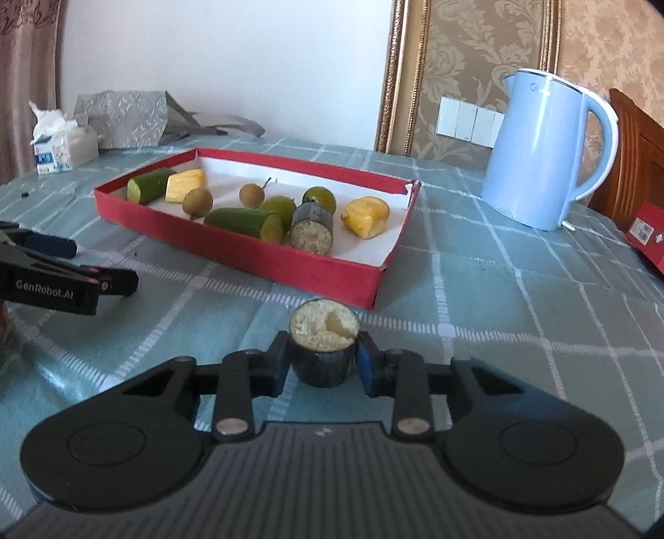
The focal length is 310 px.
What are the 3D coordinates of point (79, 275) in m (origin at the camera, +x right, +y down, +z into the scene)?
(-0.134, 0.008, 0.133)

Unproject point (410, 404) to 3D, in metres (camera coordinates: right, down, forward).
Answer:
(0.021, 0.034, 0.066)

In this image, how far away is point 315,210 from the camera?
24.6cm

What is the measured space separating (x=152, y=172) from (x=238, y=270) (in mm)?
198

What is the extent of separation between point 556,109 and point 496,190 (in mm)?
164

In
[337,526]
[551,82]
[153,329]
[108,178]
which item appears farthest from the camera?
[108,178]

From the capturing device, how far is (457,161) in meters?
0.647

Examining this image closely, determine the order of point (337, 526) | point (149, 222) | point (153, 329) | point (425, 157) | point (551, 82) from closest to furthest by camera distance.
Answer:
point (337, 526) → point (153, 329) → point (149, 222) → point (551, 82) → point (425, 157)

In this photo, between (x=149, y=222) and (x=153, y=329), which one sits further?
(x=149, y=222)

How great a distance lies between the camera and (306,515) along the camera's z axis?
0.115ft

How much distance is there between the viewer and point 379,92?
681mm

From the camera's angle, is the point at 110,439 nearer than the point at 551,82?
Yes

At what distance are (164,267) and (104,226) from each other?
122 millimetres

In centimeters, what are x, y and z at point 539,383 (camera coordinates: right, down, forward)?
(14.3, 8.0, 15.5)

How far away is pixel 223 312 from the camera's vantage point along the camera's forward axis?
0.631ft

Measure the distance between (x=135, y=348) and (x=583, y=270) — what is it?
46.0cm

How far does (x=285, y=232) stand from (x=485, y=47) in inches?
25.26

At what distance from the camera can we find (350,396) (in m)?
0.150

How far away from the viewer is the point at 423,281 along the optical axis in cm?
24.3

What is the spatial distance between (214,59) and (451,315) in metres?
0.865

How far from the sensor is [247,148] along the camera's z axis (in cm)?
53.7

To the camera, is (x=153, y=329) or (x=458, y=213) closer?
(x=153, y=329)

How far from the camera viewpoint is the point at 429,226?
329mm
